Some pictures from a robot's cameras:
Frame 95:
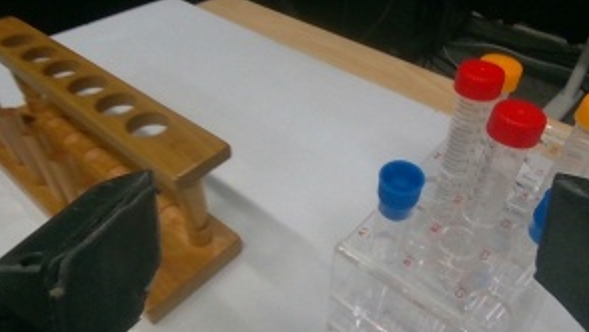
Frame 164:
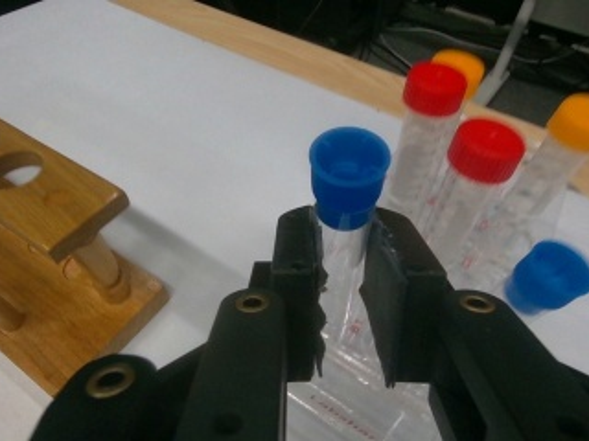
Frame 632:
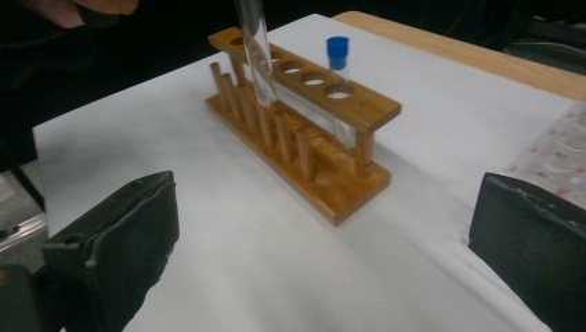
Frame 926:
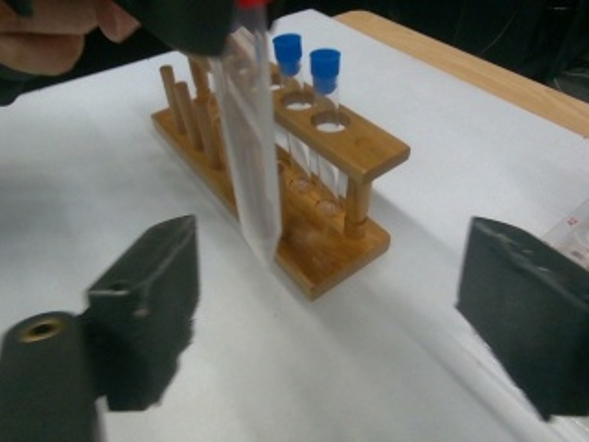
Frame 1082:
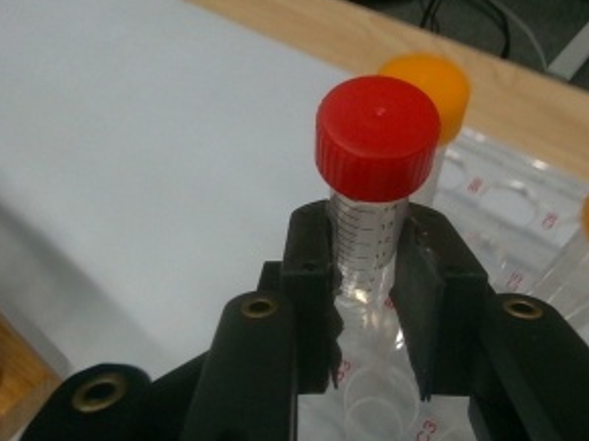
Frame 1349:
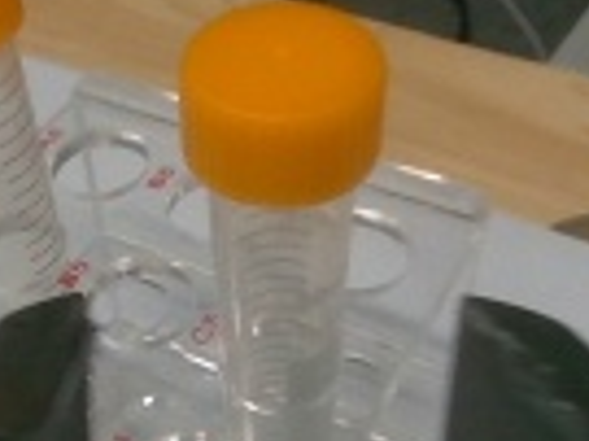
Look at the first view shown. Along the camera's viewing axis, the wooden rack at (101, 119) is 23.5cm out.
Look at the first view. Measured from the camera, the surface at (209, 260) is 25.2cm away.
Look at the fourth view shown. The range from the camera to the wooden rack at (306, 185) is 29.8cm.
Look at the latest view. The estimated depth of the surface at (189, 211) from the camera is 15.5cm.
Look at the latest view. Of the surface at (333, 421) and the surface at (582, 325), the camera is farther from the surface at (582, 325).
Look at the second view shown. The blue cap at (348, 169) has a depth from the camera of 7.2cm.
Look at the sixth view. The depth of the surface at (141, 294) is 14.3cm.
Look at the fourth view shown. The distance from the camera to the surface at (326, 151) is 21.6cm.
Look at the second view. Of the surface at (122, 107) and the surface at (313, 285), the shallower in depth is the surface at (313, 285).
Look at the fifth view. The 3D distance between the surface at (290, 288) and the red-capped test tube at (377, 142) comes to 2.9cm.
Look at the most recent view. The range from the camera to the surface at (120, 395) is 13.0cm.
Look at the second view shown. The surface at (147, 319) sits 21.1cm from the camera.
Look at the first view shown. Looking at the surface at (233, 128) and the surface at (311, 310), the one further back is the surface at (233, 128).
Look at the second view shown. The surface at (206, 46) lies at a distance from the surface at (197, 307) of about 28.8cm.
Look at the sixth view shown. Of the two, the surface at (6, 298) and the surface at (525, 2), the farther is the surface at (525, 2).
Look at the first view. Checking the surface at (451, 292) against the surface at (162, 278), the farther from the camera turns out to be the surface at (162, 278).
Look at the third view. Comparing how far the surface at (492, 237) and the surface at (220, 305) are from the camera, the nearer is the surface at (492, 237).
